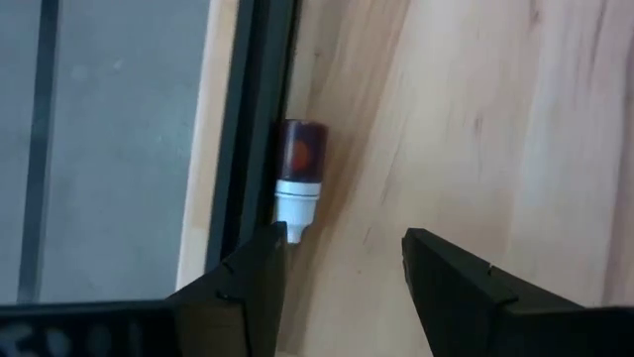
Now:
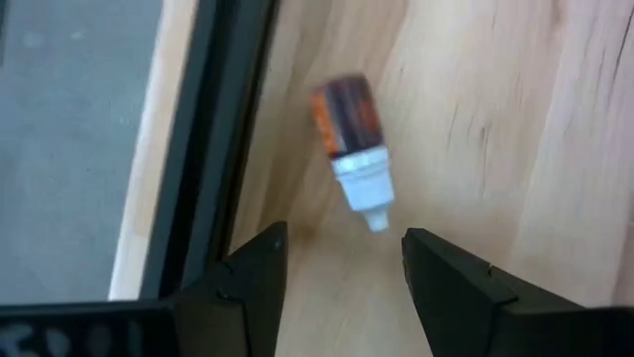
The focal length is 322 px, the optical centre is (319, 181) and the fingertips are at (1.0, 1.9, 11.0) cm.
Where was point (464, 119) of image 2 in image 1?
[459, 113]
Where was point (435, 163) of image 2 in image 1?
[436, 153]
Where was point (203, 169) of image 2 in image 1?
[246, 172]
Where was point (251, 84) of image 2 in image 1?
[279, 102]
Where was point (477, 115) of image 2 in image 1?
[471, 109]
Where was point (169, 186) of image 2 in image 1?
[222, 186]
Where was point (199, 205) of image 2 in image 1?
[245, 202]
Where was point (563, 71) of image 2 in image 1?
[544, 62]
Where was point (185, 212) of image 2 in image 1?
[235, 206]
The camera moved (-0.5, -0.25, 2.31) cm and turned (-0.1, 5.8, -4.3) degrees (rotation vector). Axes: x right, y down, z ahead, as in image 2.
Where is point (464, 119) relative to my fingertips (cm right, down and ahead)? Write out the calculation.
In image 1: (459, 113)
Lens distortion: small
Corrected for the turn = (459, 113) rotated by (0.1, -5.8, 4.3) degrees = (426, 124)
Parallax in x = 426 − 464 = -38 px
Pixels from centre = 426 − 319 = 107 px
Depth = (focal length × move right − pixels from centre × move ahead) / parallax = (322 × (-0.5) − 107 × 2.31) / (-38) = (-161 − 247.17) / (-38) = -408.17 / (-38) = 10.7 cm
Right of the camera = (x − centre x) × depth / focal length = (464 − 319) × 10.7 / 322 = 4.8 cm
Down from the camera = (y − centre y) × depth / focal length = (119 − 181) × 10.7 / 322 = -2.1 cm
Offset = (right, down, depth) − fingertips = (4.8, -2.1, 10.7) − (1.0, 1.9, 11.0) = (3.8, -4.0, -0.3) cm
Is that point where the fingertips would close? no
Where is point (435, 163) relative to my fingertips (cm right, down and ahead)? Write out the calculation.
In image 1: (436, 153)
Lens distortion: small
Corrected for the turn = (436, 153) rotated by (0.1, -5.8, 4.3) degrees = (402, 161)
Parallax in x = 402 − 435 = -33 px
Pixels from centre = 402 − 319 = 83 px
Depth = (focal length × move right − pixels from centre × move ahead) / parallax = (322 × (-0.5) − 83 × 2.31) / (-33) = (-161 − 191.73) / (-33) = -352.73 / (-33) = 10.7 cm
Right of the camera = (x − centre x) × depth / focal length = (435 − 319) × 10.7 / 322 = 3.9 cm
Down from the camera = (y − centre y) × depth / focal length = (163 − 181) × 10.7 / 322 = -0.6 cm
Offset = (right, down, depth) − fingertips = (3.9, -0.6, 10.7) − (1.0, 1.9, 11.0) = (2.9, -2.5, -0.3) cm
Is that point where the fingertips would close? no
